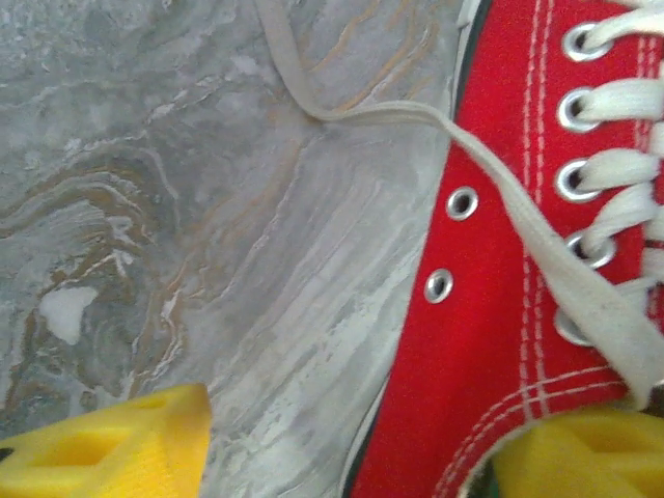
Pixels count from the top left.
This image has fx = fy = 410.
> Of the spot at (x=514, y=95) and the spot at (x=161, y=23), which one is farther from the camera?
spot at (x=161, y=23)
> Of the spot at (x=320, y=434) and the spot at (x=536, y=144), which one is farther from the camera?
spot at (x=320, y=434)
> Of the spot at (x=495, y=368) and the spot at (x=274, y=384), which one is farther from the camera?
spot at (x=274, y=384)
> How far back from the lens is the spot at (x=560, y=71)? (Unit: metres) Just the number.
0.086
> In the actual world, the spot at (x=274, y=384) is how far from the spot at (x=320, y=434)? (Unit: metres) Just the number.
0.023
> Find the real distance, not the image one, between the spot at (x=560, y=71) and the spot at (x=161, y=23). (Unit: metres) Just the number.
0.123
